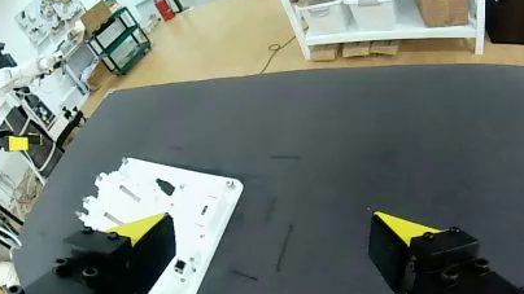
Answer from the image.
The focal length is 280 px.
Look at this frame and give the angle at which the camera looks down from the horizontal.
44 degrees
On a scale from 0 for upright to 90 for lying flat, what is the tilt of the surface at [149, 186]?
85 degrees
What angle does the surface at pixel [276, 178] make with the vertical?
90 degrees
